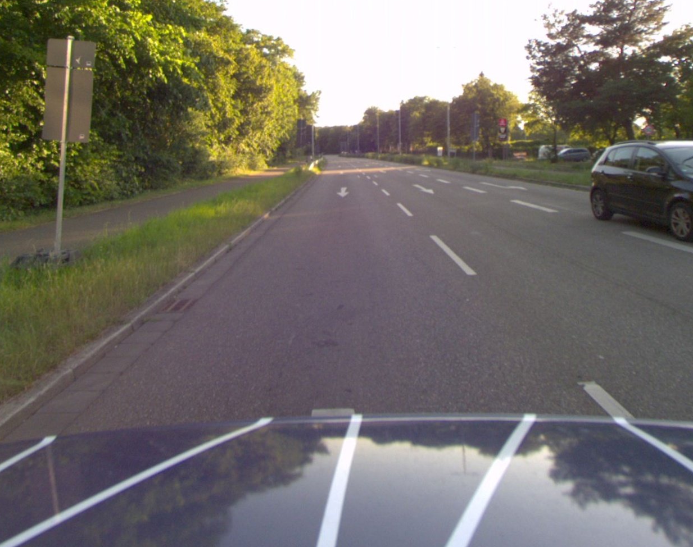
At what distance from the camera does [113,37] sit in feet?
37.0

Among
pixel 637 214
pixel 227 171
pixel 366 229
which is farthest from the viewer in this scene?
pixel 227 171

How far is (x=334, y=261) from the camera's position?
26.5 feet

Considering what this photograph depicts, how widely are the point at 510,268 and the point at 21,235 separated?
364 inches

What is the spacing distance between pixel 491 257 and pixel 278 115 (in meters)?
41.2

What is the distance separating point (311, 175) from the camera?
32763mm

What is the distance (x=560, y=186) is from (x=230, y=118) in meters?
18.4

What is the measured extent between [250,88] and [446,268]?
31.7m

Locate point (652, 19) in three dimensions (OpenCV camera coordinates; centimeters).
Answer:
(2183, -1779, 3291)

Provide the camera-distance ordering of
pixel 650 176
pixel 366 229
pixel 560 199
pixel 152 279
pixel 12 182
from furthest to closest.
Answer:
pixel 560 199, pixel 12 182, pixel 366 229, pixel 650 176, pixel 152 279

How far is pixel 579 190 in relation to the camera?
1726cm

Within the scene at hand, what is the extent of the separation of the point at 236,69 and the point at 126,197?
20.1 m

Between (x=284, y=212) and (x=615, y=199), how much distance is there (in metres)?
8.75

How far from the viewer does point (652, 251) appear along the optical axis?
306 inches

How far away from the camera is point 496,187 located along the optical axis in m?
20.7

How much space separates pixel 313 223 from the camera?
481 inches

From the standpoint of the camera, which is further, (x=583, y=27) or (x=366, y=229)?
(x=583, y=27)

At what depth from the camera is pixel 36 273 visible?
599cm

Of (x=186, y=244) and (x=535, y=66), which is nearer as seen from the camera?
(x=186, y=244)

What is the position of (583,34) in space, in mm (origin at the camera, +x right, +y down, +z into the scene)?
(17650, -17452, 34623)

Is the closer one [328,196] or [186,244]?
[186,244]

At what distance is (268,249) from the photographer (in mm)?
9420

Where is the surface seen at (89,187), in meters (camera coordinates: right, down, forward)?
(-7.36, -2.50, 14.64)
